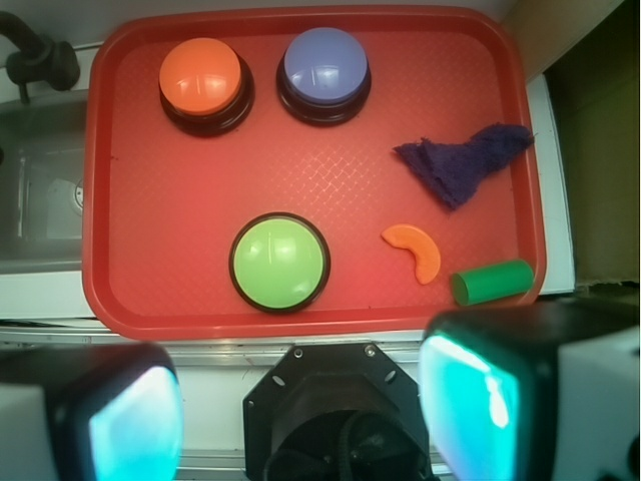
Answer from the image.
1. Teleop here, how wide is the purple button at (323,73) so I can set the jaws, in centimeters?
7.6 centimeters
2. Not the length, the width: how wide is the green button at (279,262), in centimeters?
8.1 centimeters
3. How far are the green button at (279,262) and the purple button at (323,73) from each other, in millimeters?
163 millimeters
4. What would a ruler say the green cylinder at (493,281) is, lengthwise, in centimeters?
7.2 centimeters
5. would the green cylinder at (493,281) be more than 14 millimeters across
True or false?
true
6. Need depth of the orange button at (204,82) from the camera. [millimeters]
277 millimeters
